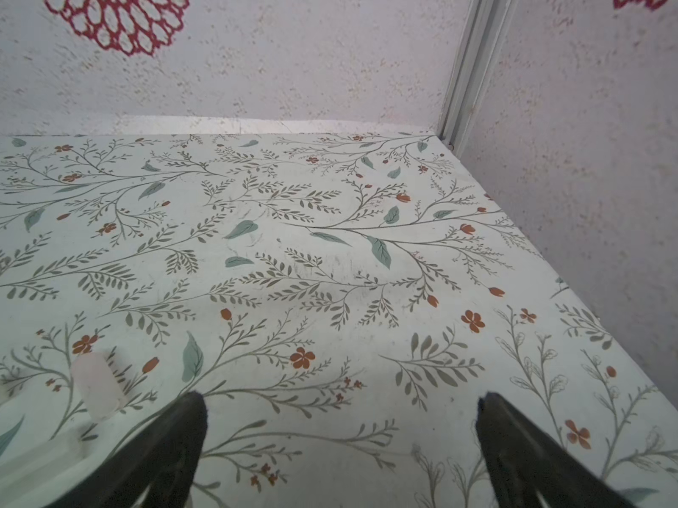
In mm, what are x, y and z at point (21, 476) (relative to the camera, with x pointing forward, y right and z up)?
(140, -151, -99)

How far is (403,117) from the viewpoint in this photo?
46.6cm

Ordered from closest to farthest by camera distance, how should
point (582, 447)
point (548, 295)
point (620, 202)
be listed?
point (582, 447), point (548, 295), point (620, 202)

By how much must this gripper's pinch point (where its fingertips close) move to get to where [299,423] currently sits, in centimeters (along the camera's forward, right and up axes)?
(6.5, -2.2, -4.0)

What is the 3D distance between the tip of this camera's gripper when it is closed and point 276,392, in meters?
0.089

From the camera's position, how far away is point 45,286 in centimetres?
21.2

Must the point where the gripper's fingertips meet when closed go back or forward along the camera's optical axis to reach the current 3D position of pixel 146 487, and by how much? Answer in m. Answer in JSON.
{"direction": "back", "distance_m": 0.026}

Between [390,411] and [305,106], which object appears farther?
[305,106]

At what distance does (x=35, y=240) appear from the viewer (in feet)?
0.794

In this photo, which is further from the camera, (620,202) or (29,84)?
(29,84)

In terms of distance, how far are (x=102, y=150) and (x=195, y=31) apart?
182mm

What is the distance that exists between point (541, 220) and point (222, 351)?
365 mm

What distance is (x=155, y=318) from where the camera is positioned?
0.200m

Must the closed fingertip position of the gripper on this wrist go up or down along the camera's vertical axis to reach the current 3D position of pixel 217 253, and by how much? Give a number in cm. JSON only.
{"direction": "up", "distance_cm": 4.9}

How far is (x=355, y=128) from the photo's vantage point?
0.455 meters

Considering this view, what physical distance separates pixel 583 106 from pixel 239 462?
403 millimetres

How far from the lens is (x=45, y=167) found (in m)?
0.316

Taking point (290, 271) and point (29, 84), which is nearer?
point (290, 271)

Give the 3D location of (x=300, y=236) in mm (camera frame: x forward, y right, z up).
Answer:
(264, -35, 15)

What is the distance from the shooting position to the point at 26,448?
148mm

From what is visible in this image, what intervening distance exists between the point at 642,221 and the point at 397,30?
35.3 cm

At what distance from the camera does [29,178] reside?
30.1 centimetres

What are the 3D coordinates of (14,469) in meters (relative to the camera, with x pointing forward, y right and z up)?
(0.142, -0.156, -0.097)

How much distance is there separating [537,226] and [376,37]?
31.9 centimetres

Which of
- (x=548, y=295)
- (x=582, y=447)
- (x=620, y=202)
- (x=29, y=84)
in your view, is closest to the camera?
(x=582, y=447)

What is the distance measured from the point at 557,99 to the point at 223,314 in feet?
1.283

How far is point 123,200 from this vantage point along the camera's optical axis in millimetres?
286
